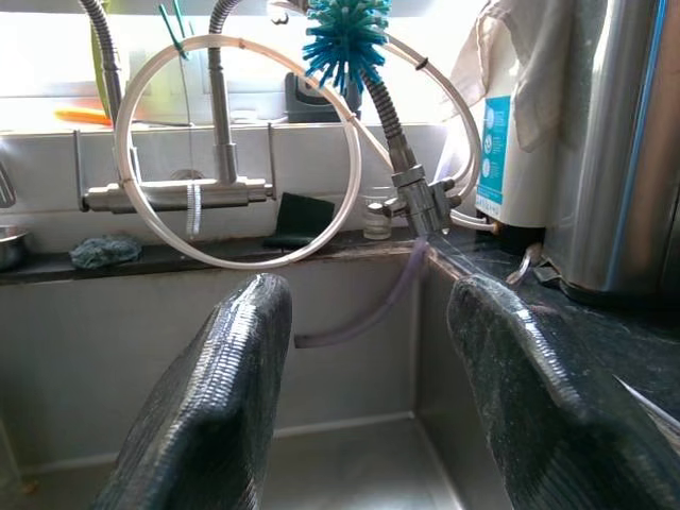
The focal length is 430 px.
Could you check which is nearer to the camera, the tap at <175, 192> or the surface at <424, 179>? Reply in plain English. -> For the tap at <175, 192> versus the surface at <424, 179>, closer to the camera is the surface at <424, 179>.
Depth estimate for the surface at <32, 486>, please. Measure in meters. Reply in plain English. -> The camera is separated from the surface at <32, 486> by 0.446 m.
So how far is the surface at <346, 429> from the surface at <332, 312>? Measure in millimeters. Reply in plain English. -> The surface at <346, 429> and the surface at <332, 312> sit about 157 mm from each other.
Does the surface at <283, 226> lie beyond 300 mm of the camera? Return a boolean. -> true
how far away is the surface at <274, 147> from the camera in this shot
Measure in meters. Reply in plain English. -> The camera sees the surface at <274, 147> at a depth of 0.461 m.
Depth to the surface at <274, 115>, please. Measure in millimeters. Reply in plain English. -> The camera sees the surface at <274, 115> at a depth of 516 mm.
